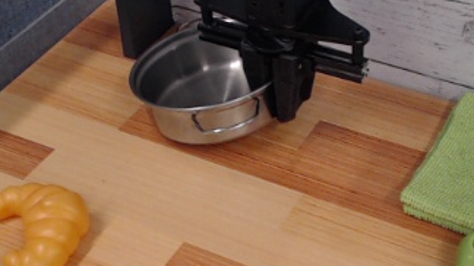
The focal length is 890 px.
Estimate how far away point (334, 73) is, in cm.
48.0
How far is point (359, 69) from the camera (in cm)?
47.0
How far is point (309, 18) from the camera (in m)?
0.471
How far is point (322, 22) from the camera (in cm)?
46.8
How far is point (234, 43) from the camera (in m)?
0.497
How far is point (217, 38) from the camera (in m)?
0.501
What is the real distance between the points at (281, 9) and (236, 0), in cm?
3.9
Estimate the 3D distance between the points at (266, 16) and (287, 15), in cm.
1.3
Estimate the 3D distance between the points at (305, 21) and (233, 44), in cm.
5.0
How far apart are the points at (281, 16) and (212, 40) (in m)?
0.059
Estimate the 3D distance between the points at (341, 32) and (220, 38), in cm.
7.7
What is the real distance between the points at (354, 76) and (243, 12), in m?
0.069
